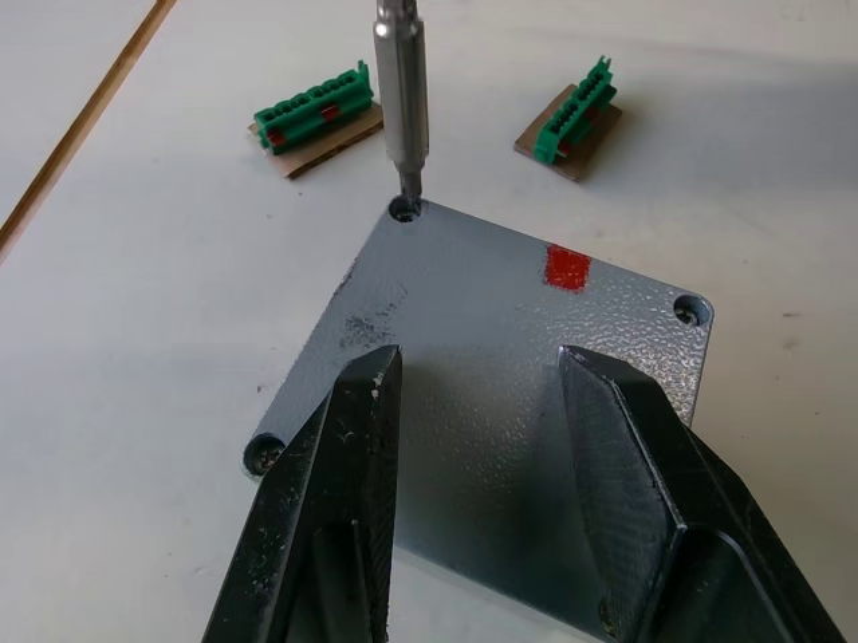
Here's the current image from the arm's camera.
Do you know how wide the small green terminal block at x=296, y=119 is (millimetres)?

14 mm

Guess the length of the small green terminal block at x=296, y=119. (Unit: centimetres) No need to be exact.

5 cm

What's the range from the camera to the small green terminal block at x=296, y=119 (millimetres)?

183 mm

